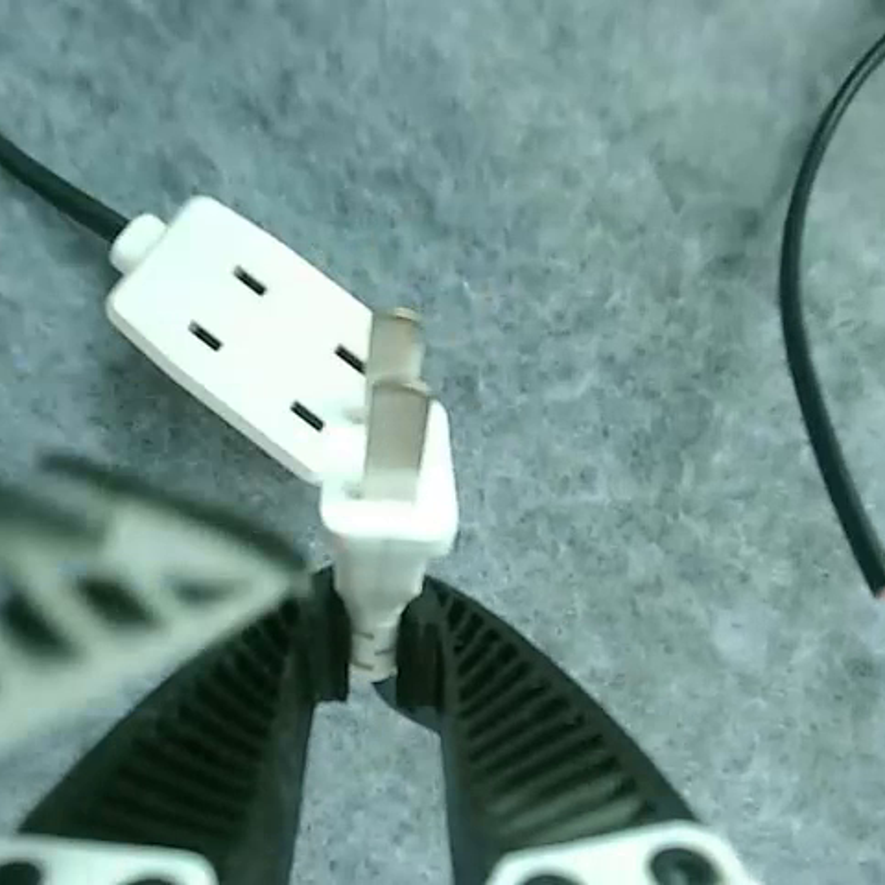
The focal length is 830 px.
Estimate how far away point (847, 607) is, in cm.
16.4
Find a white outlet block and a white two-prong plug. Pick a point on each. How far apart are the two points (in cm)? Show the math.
White outlet block: at (236, 332), depth ~ 13.8 cm
White two-prong plug: at (389, 483), depth ~ 10.3 cm
Difference in the image plane ~ 3.6 cm
Depth difference = 13.8 - 10.3 = 3.5 cm
Distance = sqrt(difference in the image plane**2 + depth difference**2) = sqrt(3.6**2 + 3.5**2) = 5.0 cm
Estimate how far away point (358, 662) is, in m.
0.123
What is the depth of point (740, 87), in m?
0.161
